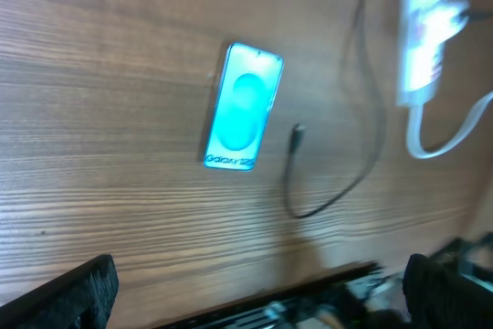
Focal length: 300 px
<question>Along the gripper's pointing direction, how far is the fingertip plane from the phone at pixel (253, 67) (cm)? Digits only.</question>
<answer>29.6</answer>
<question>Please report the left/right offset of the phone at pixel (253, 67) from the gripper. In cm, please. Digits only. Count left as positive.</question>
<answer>1.1</answer>
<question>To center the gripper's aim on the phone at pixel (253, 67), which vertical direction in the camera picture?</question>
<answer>up</answer>
